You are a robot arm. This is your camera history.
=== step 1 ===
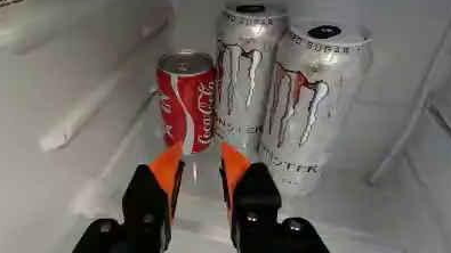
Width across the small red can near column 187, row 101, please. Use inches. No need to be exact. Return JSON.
{"result_in": 2}
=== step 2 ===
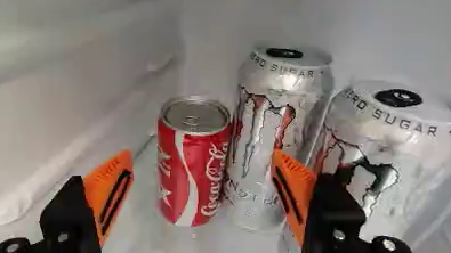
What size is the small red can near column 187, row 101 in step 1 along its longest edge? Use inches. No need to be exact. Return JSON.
{"result_in": 4}
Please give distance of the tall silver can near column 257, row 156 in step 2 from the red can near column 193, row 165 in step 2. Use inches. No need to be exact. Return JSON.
{"result_in": 2}
